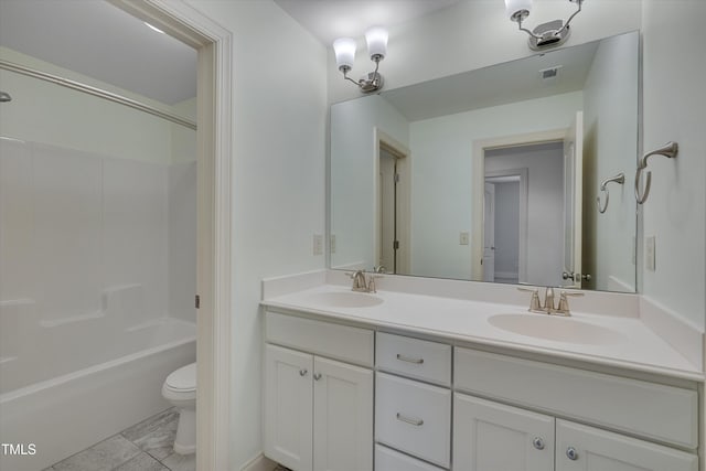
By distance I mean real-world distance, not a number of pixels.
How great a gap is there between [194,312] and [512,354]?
2.58 meters

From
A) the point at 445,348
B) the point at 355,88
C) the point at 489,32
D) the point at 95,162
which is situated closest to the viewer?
the point at 445,348

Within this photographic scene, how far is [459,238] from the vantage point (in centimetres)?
164

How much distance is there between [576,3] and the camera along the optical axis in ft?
4.27

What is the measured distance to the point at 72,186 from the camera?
219cm

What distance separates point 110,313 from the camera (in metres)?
2.39

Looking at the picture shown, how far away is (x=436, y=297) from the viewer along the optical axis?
5.22 ft

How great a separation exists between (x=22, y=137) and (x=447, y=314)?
112 inches

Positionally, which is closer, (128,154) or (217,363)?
(217,363)

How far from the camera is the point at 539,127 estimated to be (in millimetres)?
1430

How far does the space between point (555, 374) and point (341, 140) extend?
1.63 meters

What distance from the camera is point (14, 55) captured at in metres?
1.92

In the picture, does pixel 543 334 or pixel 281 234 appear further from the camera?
pixel 281 234

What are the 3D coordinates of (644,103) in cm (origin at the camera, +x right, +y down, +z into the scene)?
(112, -51, 114)

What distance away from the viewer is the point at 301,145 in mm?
1750

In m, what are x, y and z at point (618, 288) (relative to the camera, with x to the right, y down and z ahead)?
(1.09, 0.22, 1.22)

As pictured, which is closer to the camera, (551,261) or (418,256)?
(551,261)

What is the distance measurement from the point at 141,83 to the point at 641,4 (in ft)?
10.0

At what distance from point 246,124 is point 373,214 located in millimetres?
883

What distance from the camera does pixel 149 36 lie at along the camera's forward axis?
5.75 feet

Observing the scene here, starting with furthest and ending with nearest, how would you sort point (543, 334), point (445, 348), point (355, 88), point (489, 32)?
point (355, 88) → point (489, 32) → point (543, 334) → point (445, 348)

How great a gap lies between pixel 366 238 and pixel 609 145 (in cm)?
125

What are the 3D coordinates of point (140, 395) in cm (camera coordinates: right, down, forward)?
(-135, 102, 189)
